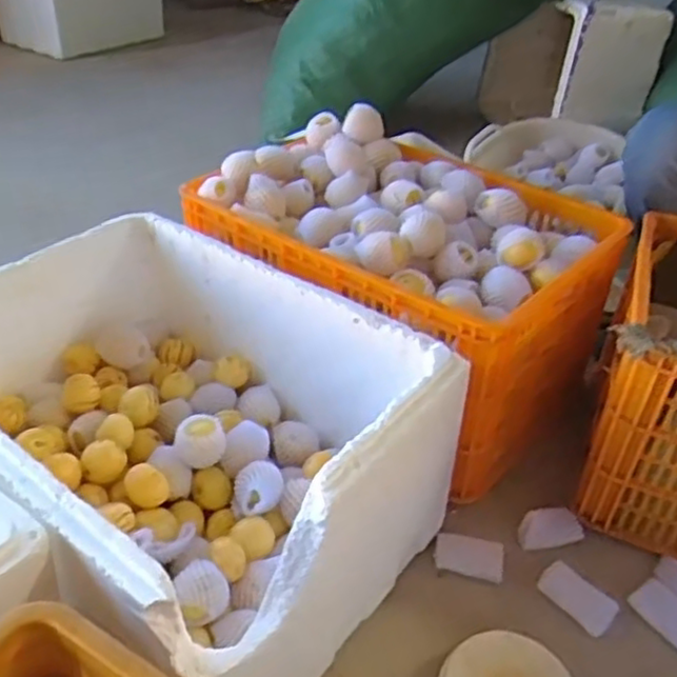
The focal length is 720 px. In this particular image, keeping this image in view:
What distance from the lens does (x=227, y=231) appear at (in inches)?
42.99

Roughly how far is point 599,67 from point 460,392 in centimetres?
125.5

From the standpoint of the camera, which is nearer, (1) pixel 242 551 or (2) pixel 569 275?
(1) pixel 242 551

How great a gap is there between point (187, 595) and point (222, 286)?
431 mm

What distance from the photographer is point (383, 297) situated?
93.3cm

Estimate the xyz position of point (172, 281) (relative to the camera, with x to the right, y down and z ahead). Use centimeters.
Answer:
(-25.6, -8.8, 109.4)

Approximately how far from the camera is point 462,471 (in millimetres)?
996

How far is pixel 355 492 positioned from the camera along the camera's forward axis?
2.257 feet

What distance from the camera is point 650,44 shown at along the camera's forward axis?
170.1 cm

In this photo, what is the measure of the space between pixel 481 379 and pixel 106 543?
49.0 centimetres

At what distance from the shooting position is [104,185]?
197.0 cm

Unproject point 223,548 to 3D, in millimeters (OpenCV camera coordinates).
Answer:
(-133, 241, 843)

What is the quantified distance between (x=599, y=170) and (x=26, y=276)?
1.355 meters

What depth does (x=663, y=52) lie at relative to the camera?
1.717 meters

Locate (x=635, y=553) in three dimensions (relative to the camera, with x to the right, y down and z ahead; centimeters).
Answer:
(38.5, 27.8, 96.5)

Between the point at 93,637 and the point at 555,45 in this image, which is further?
the point at 555,45

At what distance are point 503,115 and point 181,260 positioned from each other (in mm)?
1451

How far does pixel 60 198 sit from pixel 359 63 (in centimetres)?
88.9

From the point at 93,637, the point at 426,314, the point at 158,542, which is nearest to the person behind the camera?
the point at 93,637

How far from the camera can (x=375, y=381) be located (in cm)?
91.5

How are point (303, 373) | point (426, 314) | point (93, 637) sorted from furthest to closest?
point (303, 373)
point (426, 314)
point (93, 637)

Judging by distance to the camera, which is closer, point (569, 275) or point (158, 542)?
point (158, 542)

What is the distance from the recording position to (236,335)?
3.480 ft
